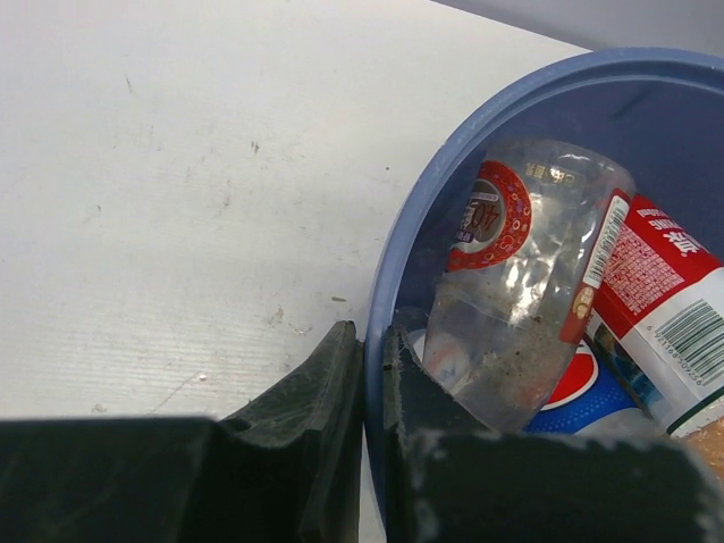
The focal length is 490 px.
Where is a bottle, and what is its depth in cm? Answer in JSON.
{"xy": [547, 205], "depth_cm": 16.9}
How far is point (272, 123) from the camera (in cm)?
44.6
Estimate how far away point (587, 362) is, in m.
0.207
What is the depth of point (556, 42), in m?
0.580
